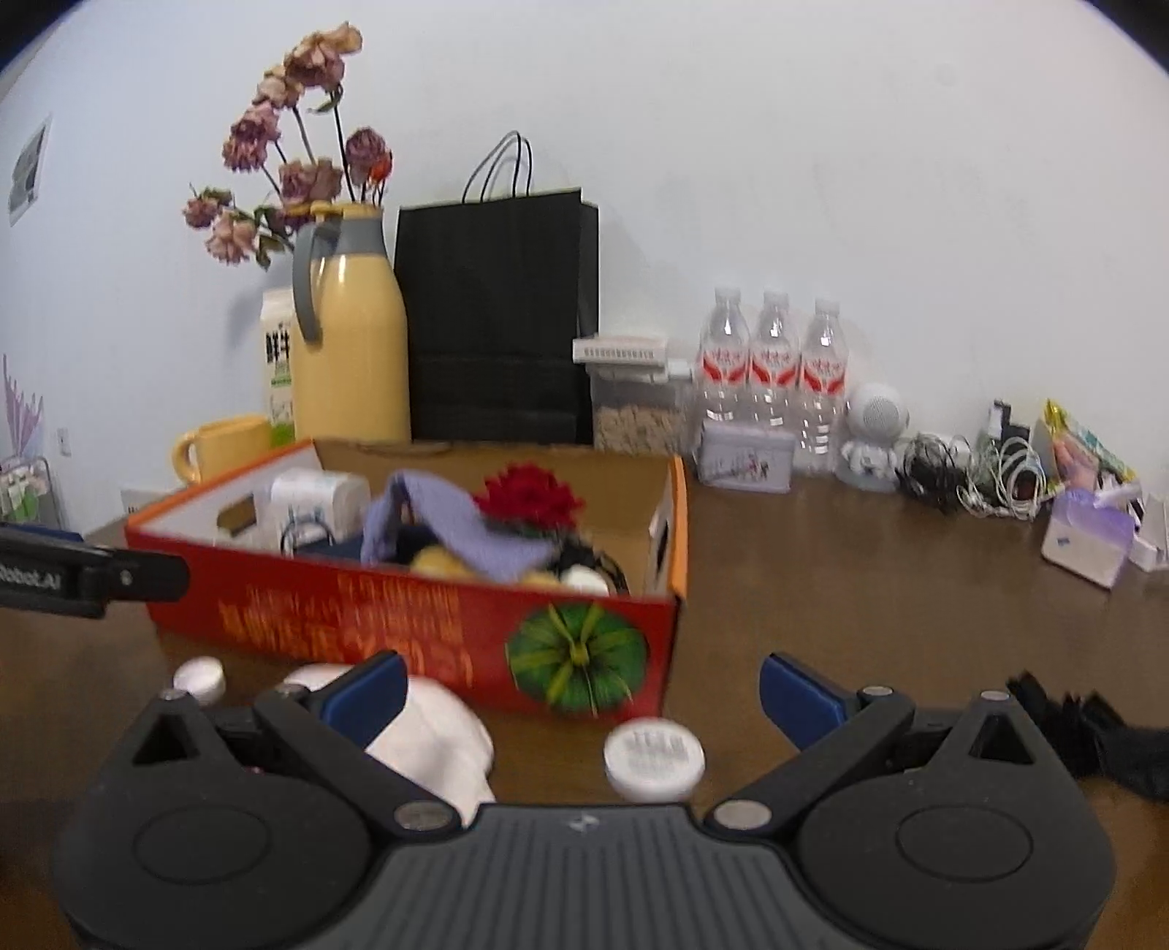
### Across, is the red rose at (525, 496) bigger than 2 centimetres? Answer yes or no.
Yes

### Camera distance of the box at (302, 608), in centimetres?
Looking through the camera, the box at (302, 608) is about 23.1 centimetres away.

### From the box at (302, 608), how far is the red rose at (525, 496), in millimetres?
From the box at (302, 608) to the red rose at (525, 496) it is 127 millimetres.

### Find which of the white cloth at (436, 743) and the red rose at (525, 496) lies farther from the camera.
Out of the white cloth at (436, 743) and the red rose at (525, 496), the one further from the camera is the red rose.

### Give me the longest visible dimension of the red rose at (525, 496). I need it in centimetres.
The physical length of the red rose at (525, 496) comes to roughly 5.0 centimetres.

